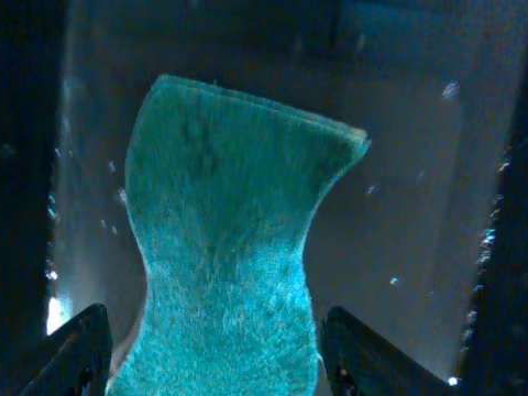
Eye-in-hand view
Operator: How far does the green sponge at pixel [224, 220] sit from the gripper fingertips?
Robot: My estimate: 3.0 cm.
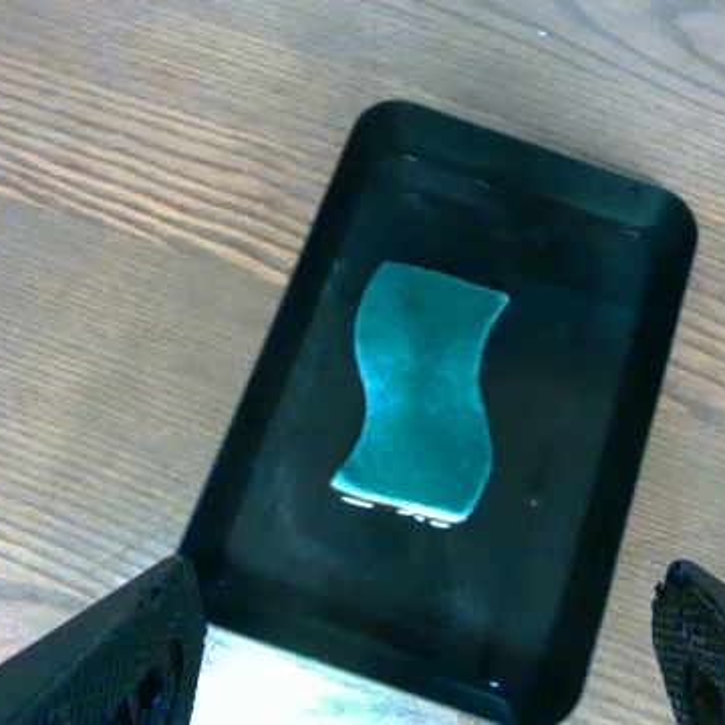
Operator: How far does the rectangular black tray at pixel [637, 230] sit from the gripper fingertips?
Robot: My estimate: 31.3 cm.
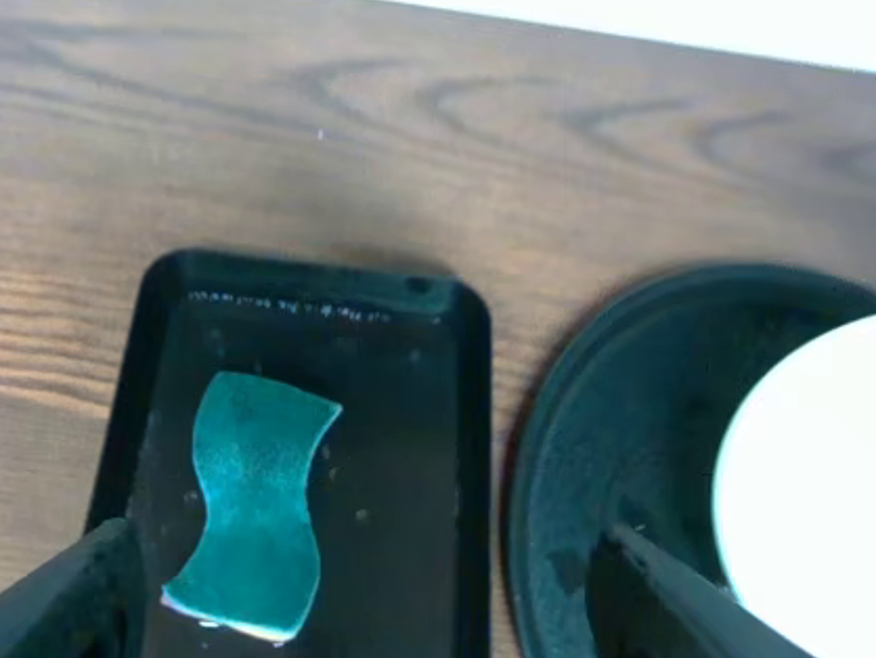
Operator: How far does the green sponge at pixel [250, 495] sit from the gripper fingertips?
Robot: My estimate: 23.9 cm.
